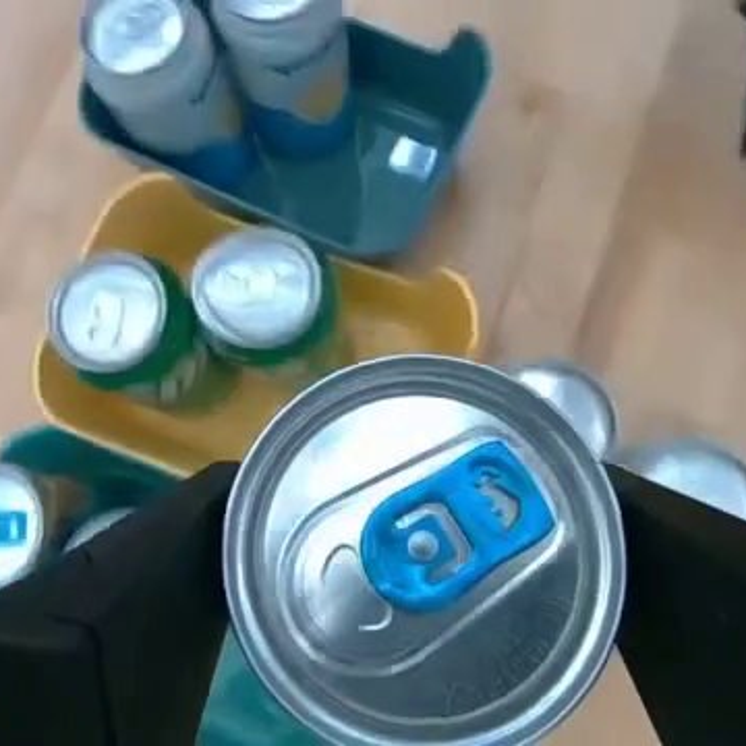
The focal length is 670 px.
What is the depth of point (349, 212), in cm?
43.4
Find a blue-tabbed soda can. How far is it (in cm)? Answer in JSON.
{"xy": [284, 34], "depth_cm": 32.9}
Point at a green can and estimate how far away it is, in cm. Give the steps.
Pixel: (262, 280)
Endpoints: (203, 329), (336, 289)
Span in the image = sqrt((336 - 203)**2 + (329 - 289)**2) = 139 px
Physical span ~ 6.1 cm
Depth = focal length * physical span / span in the image = 670 * 6.1 / 139 = 29.4 cm
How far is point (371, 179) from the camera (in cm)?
43.8
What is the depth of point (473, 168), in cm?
43.9
